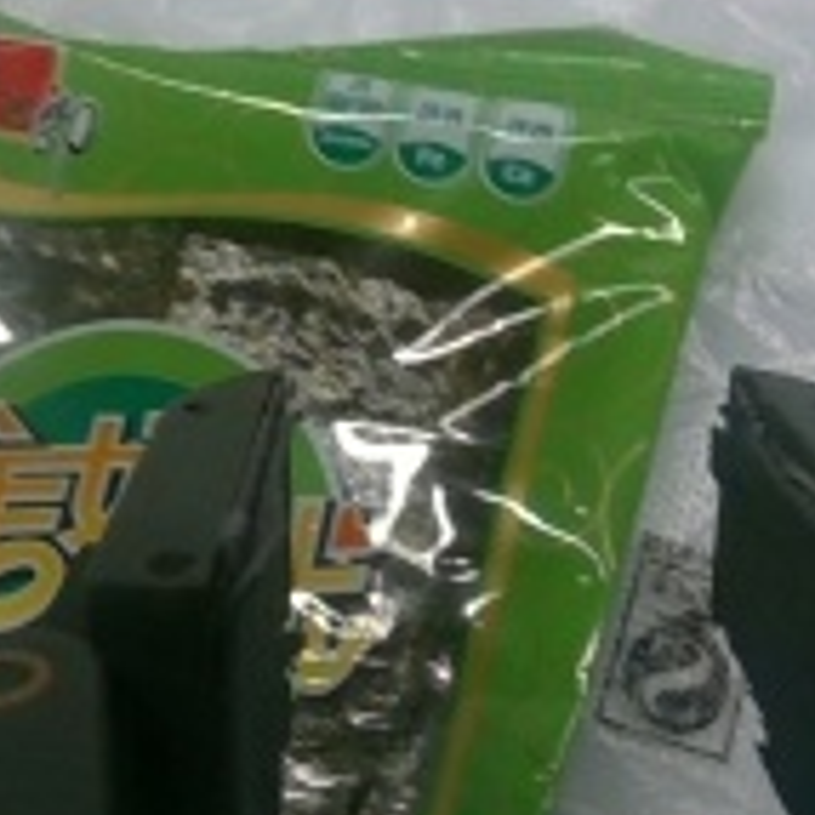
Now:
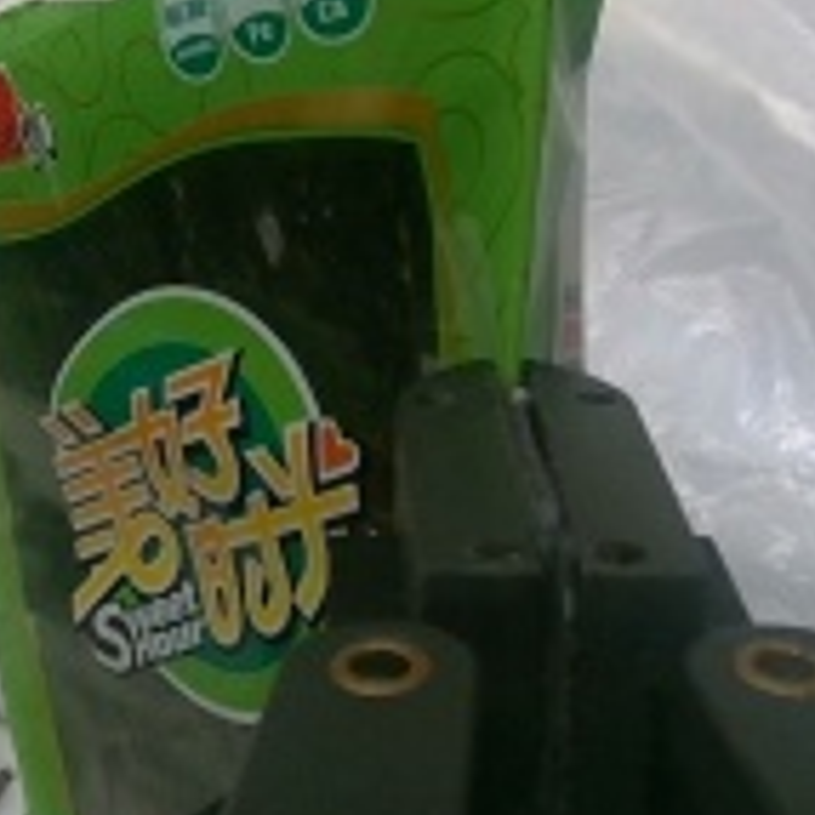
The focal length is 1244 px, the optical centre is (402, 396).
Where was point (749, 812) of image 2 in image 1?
on the gripper
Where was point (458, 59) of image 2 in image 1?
moved
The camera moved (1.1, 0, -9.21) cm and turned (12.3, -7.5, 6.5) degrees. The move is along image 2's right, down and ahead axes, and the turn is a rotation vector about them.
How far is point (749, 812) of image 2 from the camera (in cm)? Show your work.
In image 1: it moves with the camera, so can't triangulate
Depth by eye: about 6.2 cm
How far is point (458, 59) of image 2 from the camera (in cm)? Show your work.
In image 1: it moved, so can't triangulate
Depth by eye: about 10.7 cm
